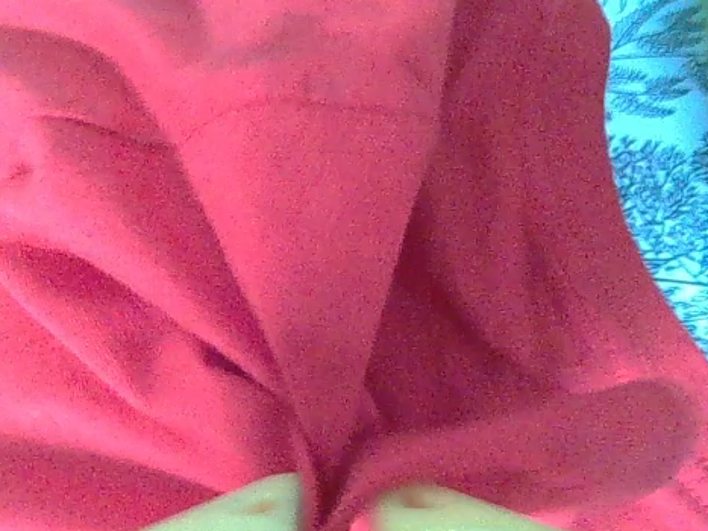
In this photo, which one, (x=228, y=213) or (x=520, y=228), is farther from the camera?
(x=520, y=228)

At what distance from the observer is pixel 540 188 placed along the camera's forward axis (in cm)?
16.6

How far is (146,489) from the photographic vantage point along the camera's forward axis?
13.7 centimetres

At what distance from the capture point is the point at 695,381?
0.163m

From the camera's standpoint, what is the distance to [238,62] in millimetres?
142

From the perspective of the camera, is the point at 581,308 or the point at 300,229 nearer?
the point at 300,229

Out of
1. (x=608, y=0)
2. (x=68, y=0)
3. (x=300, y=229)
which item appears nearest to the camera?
(x=300, y=229)

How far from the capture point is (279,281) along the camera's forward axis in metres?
0.130

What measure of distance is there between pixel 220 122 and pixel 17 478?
99 mm

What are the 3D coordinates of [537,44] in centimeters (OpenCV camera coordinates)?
(5.1, -6.1, 16.7)

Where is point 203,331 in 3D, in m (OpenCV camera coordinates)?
(-0.034, 0.015, 0.133)

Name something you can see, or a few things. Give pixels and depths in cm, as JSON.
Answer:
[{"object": "cloth", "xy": [340, 292], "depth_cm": 13.2}]

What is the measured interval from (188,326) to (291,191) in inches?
1.53

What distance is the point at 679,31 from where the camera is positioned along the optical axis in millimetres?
175

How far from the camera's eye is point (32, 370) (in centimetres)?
14.1

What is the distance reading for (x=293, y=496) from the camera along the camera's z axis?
3.15 inches
